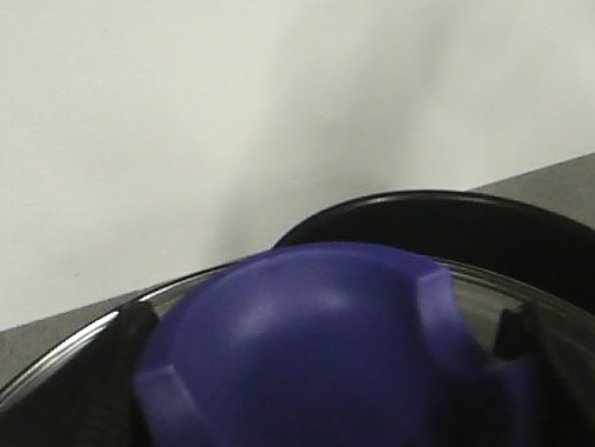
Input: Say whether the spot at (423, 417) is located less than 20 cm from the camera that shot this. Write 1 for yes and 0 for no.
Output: 1
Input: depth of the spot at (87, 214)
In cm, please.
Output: 46.4
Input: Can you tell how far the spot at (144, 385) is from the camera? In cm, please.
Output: 9.1
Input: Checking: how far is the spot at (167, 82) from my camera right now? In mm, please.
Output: 442
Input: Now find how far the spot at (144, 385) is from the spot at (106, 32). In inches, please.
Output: 14.1
